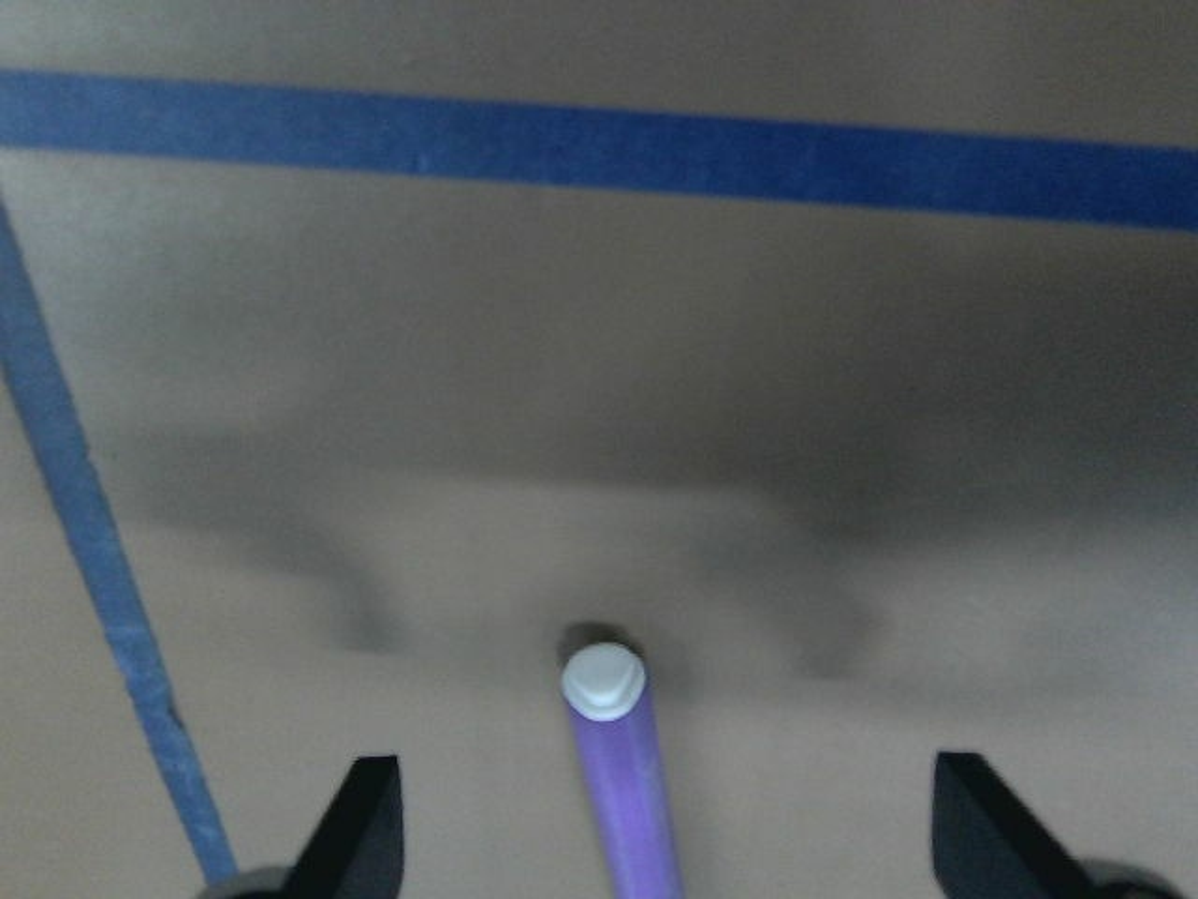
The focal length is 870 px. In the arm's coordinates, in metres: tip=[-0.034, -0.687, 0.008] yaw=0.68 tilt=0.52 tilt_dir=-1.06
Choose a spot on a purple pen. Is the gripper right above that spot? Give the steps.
Purple pen: at (620, 780)
Where the gripper would land: (672, 707)
Gap right in the image ≈ -0.010 m
Gap up in the image ≈ -0.010 m
Image right, in the arm's axes = (cos(yaw), sin(yaw)) = (cos(0.68), sin(0.68)) = (0.778, 0.629)
Image up, in the arm's axes = (-sin(yaw), cos(yaw)) = (-0.629, 0.778)
Move = gap right × image right + gap up × image up = -0.010 × (0.778, 0.629) + (-0.010) × (-0.629, 0.778) = (-0.001, -0.014) m
Target = tip + move = (-0.034, -0.687) + (-0.001, -0.014) = (-0.035, -0.701) m
Distance to move = √((-0.001)² + (-0.014)²) = 0.014 m
Lined up (within 0.02 m)? 0.014 < 0.02, so yes
